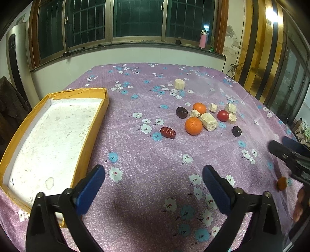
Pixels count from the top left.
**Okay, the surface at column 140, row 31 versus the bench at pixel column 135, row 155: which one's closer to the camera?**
Going with the bench at pixel column 135, row 155.

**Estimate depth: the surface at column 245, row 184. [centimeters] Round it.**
The depth is 15cm.

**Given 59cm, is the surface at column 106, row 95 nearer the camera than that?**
yes

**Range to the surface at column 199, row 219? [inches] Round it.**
Roughly 5in from the viewpoint.

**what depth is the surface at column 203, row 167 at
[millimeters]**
Roughly 178mm.

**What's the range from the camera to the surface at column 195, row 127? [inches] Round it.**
I'd say 8in.

